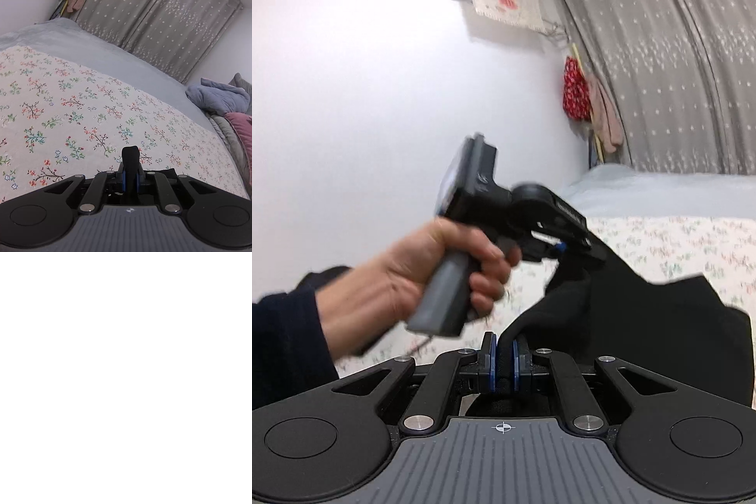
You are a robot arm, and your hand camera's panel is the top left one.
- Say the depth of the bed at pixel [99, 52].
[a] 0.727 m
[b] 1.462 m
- a
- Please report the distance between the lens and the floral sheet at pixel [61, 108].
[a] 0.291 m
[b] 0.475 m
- a
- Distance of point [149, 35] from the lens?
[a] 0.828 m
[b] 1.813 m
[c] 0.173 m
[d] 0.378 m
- b
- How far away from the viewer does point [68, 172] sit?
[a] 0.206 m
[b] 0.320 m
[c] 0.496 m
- a
